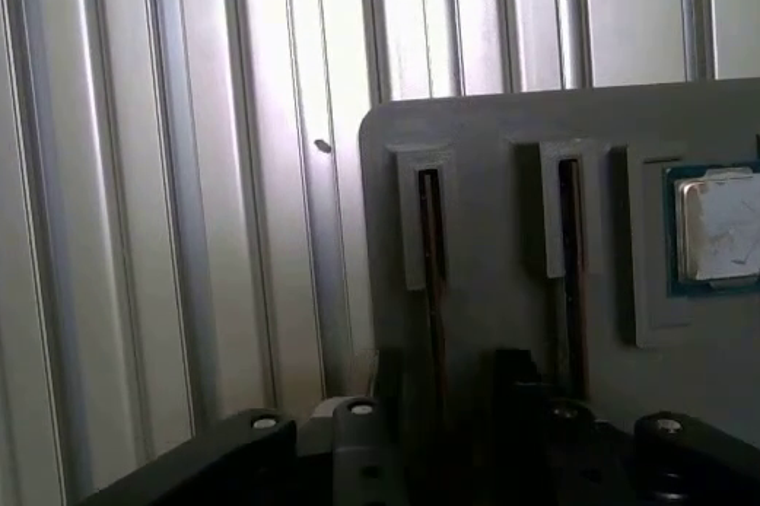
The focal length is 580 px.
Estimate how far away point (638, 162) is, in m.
0.161
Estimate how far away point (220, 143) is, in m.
0.168
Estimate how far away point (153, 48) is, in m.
0.166
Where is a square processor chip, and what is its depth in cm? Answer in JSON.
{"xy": [725, 209], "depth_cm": 16.0}
